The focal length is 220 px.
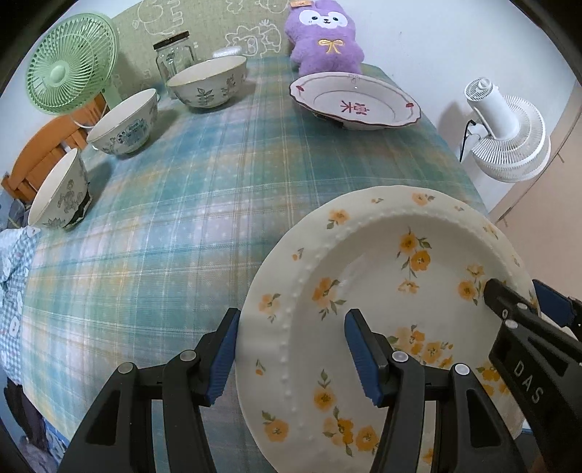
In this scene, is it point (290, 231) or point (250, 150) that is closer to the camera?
point (290, 231)

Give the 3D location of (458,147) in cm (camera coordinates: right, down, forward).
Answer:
(45.2, -29.2, 43.5)

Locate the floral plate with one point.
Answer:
(393, 291)

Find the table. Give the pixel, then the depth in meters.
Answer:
(218,182), 0.207 meters

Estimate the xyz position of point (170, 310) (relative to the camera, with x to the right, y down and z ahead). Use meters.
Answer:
(-0.097, 0.045, 0.154)

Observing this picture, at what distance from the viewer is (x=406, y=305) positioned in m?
0.128

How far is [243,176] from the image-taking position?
20.8 centimetres

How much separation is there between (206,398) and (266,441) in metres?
0.046

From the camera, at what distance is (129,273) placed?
16.9cm

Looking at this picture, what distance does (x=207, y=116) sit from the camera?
10.67 inches

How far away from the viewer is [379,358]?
0.072 m

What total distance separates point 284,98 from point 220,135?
122 mm

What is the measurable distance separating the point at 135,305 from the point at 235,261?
3.99 inches

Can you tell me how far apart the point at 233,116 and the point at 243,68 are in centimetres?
8.0

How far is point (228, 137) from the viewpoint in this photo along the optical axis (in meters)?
0.240

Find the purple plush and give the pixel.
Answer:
[323, 40]

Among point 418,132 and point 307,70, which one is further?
point 307,70

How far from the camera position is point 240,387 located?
9.2 centimetres

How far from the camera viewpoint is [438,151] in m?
0.225

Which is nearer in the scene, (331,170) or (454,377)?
(454,377)
